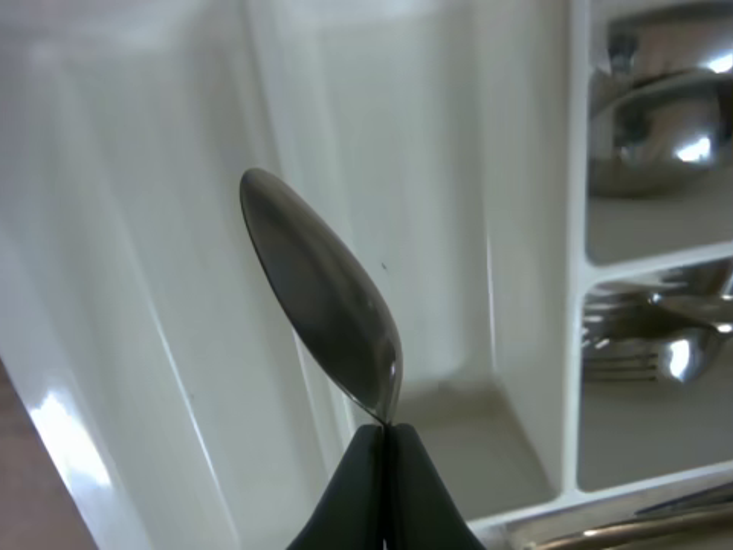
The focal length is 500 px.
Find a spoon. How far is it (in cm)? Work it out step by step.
Position in the image: (330, 298)
Opposite edges: (288, 317), (363, 267)
Span in the image = √((363 - 288)² + (317 - 267)²) = 90 px
True span ≈ 1.8 cm
Distance = focal length × true span / span in the image = 500 × 1.8 / 90 = 10.0 cm
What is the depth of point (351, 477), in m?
0.070
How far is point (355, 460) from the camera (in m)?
0.076
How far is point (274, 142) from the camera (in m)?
0.174
